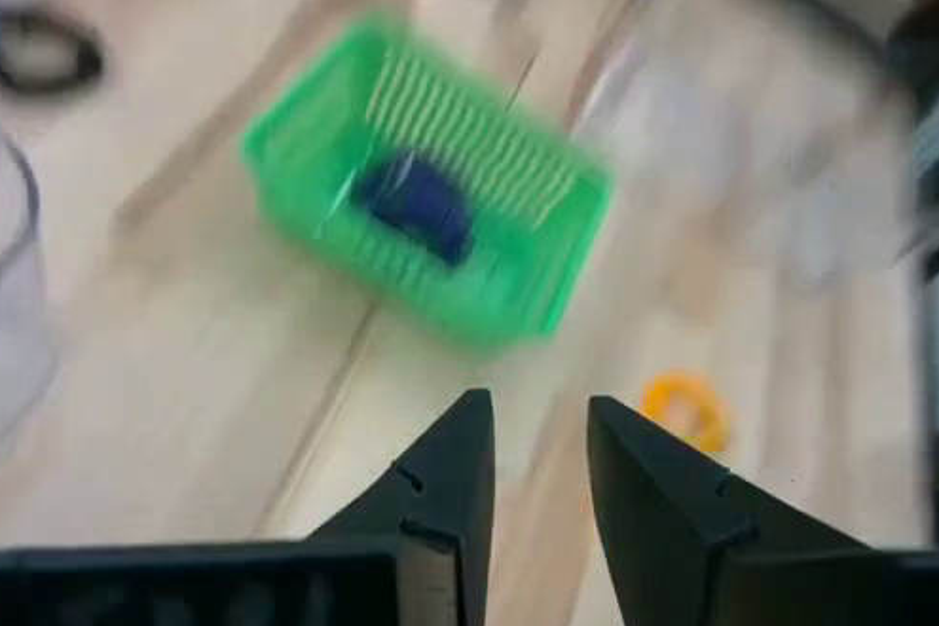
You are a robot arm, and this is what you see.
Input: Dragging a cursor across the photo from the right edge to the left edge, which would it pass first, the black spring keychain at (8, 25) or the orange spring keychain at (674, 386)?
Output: The orange spring keychain.
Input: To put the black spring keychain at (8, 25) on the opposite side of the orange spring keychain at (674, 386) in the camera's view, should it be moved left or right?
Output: Right.
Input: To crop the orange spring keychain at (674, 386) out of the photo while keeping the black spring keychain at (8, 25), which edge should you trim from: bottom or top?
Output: Bottom.
